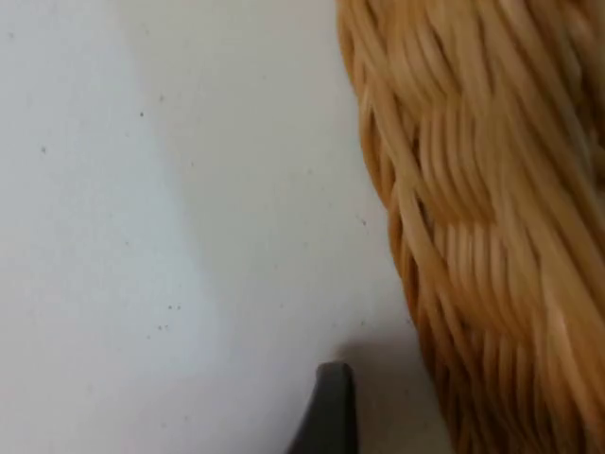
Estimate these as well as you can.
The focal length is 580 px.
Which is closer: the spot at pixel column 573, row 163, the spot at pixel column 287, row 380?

The spot at pixel column 573, row 163.

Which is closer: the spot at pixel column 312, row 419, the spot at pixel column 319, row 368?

The spot at pixel column 312, row 419.

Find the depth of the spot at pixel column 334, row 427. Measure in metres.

0.086 meters.

